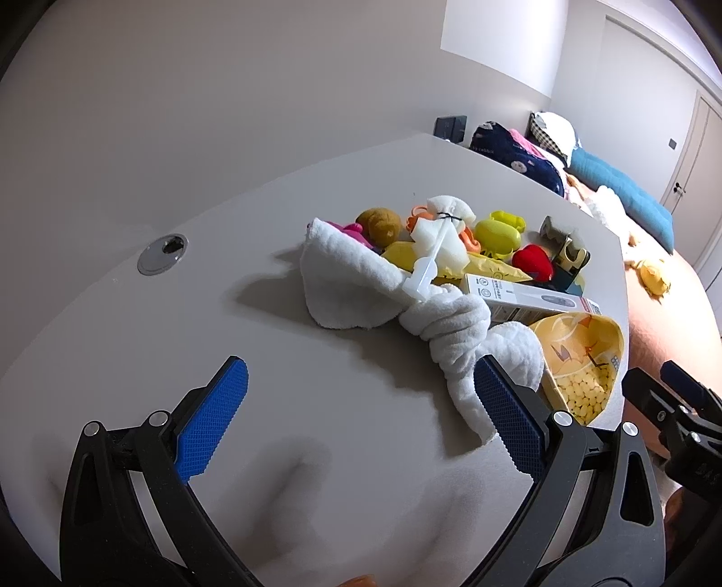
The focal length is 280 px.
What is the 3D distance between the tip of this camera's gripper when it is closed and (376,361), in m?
0.062

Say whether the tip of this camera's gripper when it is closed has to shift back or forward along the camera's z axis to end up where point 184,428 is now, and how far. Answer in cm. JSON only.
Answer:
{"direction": "back", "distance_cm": 7.0}

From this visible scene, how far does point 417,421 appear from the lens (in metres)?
0.162

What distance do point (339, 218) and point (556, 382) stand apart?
262 millimetres

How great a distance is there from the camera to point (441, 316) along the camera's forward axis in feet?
0.557

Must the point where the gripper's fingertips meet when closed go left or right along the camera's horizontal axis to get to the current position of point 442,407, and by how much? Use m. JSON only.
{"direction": "right", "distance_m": 0.053}

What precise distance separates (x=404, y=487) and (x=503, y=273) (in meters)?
0.183

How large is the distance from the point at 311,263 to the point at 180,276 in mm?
144

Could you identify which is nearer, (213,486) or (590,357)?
(213,486)

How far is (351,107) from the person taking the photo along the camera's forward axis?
375mm

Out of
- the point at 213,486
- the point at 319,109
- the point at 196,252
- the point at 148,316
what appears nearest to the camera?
the point at 213,486

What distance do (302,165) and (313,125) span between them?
0.208 feet

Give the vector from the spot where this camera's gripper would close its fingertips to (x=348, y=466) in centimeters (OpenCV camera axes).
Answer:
(-0.9, 6.9, 0.9)

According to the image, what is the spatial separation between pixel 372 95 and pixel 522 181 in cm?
32.2

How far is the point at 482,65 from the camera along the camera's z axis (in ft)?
1.853

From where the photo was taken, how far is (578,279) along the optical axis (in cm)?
27.2

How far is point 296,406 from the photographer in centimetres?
16.3

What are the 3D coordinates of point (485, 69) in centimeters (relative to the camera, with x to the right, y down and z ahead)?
(37.1, -66.6, 58.8)

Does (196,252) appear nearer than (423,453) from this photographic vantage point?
No

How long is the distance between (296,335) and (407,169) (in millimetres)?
330

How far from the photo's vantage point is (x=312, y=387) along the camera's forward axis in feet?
0.567

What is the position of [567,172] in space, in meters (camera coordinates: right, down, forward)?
(1.396, -0.791, 1.397)

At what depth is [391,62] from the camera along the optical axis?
0.362m

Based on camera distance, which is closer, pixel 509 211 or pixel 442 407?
pixel 442 407

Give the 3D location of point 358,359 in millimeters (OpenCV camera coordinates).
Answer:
(-3, 49, 190)

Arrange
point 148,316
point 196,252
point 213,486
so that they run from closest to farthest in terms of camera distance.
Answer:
1. point 213,486
2. point 148,316
3. point 196,252

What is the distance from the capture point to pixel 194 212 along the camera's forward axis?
28.7 centimetres
